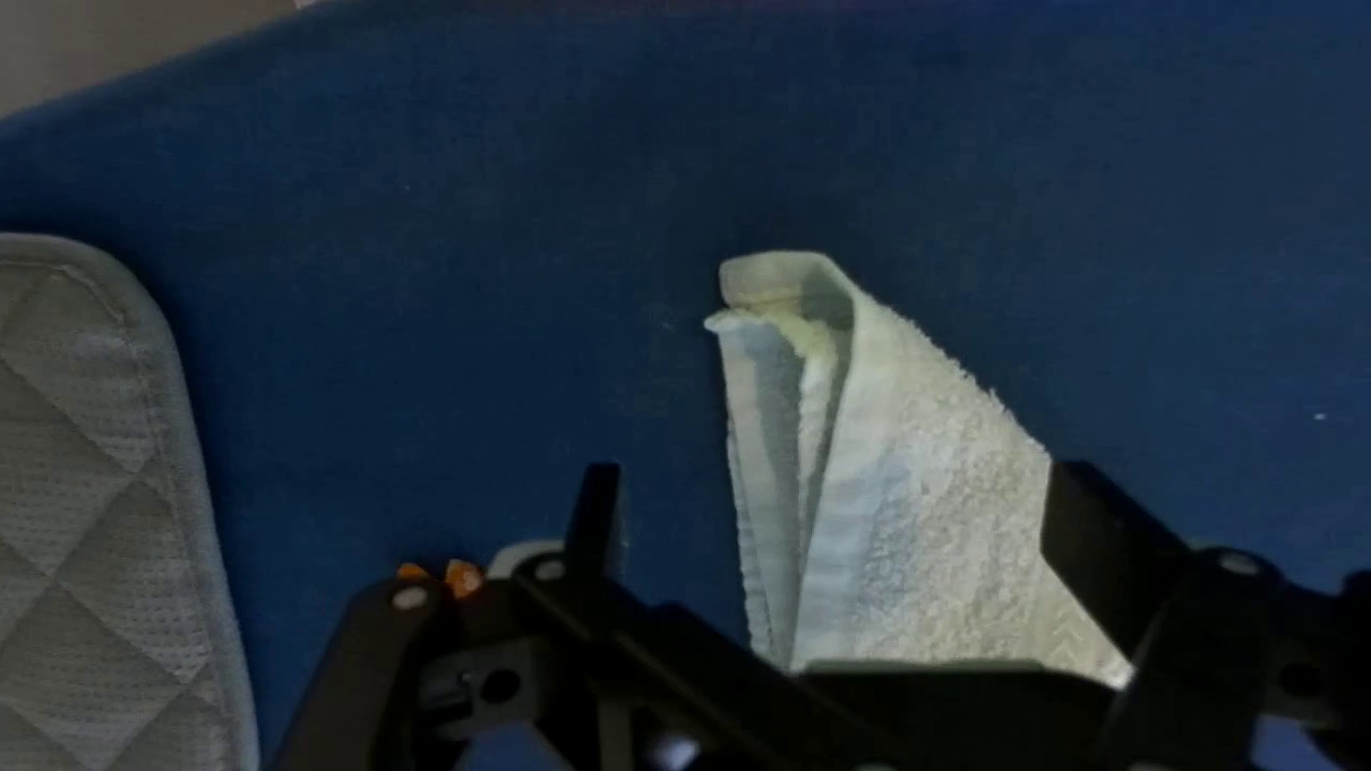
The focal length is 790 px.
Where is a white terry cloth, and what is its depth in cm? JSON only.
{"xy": [933, 515], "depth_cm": 22.0}
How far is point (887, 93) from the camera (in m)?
0.205
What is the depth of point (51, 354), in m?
0.228
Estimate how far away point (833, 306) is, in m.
0.218
